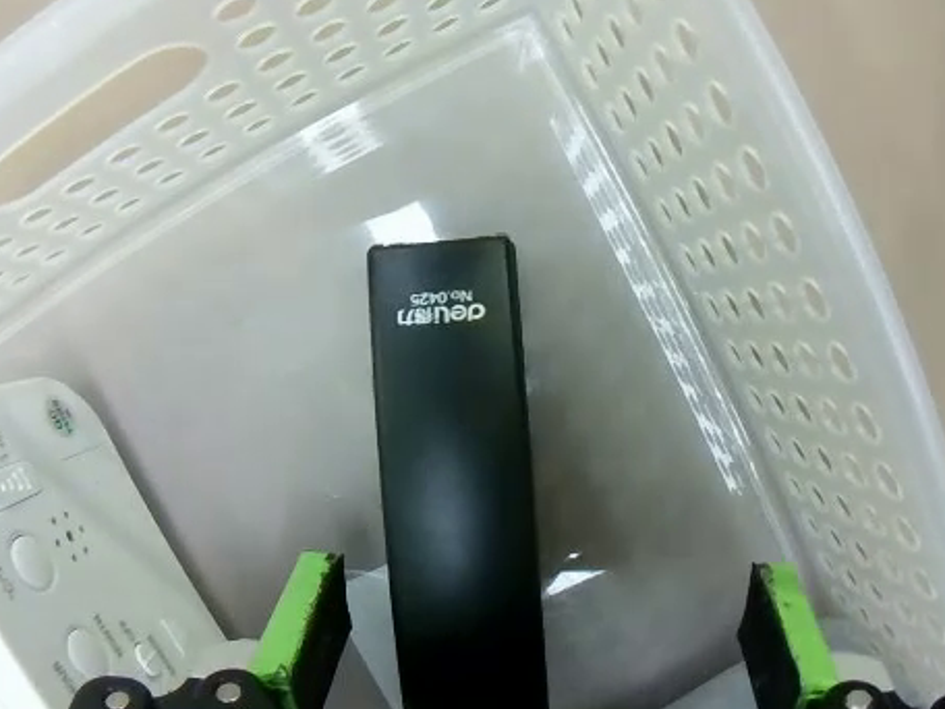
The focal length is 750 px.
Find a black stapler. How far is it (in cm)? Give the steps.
Location: (454, 540)
Edges: (383, 529), (536, 517)
Size in the image = sqrt((536 - 383)**2 + (529 - 517)**2) = 153 px
Physical size ~ 3.0 cm
Depth = focal length * physical size / size in the image = 750 * 3.0 / 153 = 14.7 cm
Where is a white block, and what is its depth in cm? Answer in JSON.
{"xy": [13, 558], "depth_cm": 12.0}
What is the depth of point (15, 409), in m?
0.14
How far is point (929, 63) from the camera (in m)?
0.18
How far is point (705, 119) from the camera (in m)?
0.13
